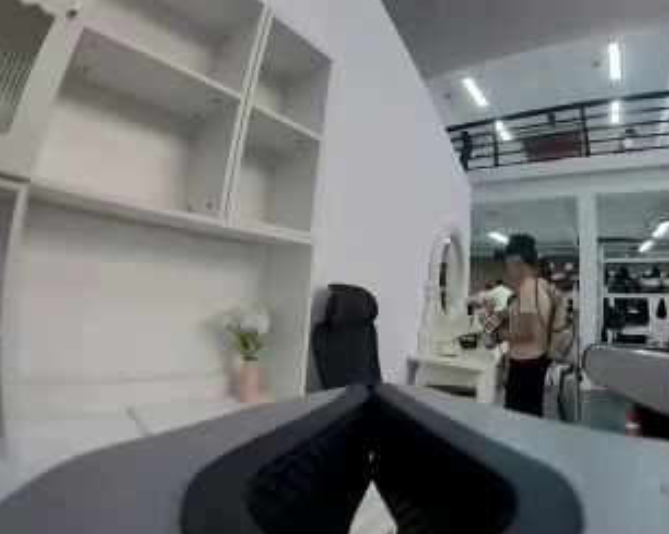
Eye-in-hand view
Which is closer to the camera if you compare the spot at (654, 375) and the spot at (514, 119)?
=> the spot at (654, 375)
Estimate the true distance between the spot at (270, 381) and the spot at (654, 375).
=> 103 centimeters
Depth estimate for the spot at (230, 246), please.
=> 105 centimeters
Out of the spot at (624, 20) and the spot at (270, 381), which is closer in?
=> the spot at (270, 381)
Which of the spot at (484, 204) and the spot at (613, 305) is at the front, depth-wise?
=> the spot at (613, 305)
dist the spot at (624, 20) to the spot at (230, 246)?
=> 588 centimeters
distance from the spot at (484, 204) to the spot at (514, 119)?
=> 145 centimeters
